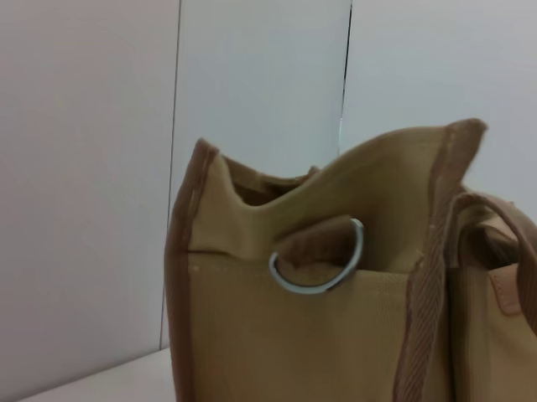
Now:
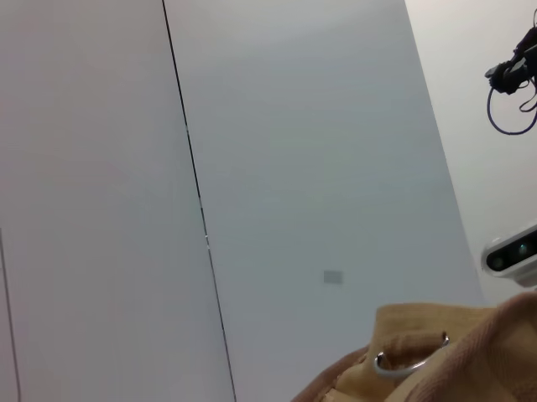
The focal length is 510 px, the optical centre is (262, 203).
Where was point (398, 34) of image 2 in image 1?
out of view
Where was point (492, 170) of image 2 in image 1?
out of view
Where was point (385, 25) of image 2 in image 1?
out of view
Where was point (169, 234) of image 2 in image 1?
[316, 70]
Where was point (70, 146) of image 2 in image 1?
out of view
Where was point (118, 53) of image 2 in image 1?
out of view
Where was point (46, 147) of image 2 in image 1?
out of view
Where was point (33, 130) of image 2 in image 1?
out of view
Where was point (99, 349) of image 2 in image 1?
[239, 148]
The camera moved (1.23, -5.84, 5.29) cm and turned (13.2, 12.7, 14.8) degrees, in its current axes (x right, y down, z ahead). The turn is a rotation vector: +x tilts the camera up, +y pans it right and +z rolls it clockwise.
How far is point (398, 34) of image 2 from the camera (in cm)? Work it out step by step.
Same point in image 1: out of view, so can't triangulate
Depth by eye ~ 77.5 cm
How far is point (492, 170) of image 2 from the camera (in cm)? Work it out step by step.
Same point in image 1: out of view, so can't triangulate
Depth by eye ~ 133.1 cm
